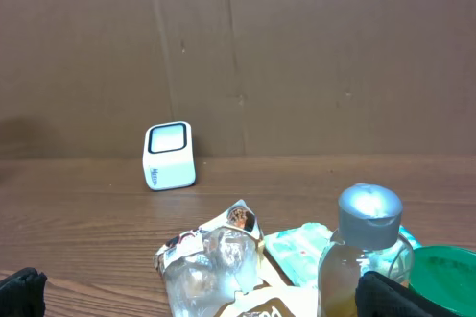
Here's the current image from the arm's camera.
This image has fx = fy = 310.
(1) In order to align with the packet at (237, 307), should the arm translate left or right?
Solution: right
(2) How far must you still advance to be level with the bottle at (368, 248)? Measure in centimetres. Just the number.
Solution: 6.6
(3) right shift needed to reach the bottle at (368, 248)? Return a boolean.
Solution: True
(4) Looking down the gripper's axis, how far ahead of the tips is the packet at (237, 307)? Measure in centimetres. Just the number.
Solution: 12.4
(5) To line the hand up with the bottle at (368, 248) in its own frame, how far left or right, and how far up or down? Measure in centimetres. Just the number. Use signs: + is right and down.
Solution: [8.7, 3.7]
